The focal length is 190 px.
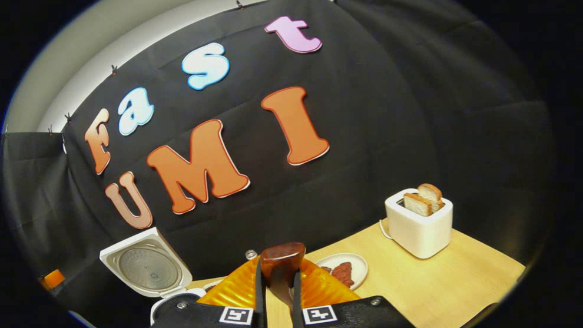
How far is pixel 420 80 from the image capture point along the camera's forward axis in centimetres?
58.8

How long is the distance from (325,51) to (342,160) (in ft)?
1.674

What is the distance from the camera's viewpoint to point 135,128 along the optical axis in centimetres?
59.2

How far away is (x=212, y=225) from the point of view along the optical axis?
66.5 centimetres

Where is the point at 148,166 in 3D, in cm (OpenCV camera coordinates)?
(-58.6, 0.3, 61.2)

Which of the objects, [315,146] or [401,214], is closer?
[401,214]

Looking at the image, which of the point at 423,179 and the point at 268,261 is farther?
the point at 423,179

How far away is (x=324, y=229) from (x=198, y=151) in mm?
587

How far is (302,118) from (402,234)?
0.540 m

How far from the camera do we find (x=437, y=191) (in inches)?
13.98

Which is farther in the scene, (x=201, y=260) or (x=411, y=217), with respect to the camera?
(x=201, y=260)

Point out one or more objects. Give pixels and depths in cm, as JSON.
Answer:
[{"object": "dark brown wooden spoon", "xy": [281, 268], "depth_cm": 10.2}]

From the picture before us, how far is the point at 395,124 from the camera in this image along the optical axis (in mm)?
680

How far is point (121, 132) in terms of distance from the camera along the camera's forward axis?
58.4 cm

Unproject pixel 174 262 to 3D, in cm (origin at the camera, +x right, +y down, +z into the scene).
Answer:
(-31.6, 30.5, 37.3)

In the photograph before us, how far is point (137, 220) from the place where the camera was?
2.105ft

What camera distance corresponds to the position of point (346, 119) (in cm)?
66.7

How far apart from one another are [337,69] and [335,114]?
0.221 m
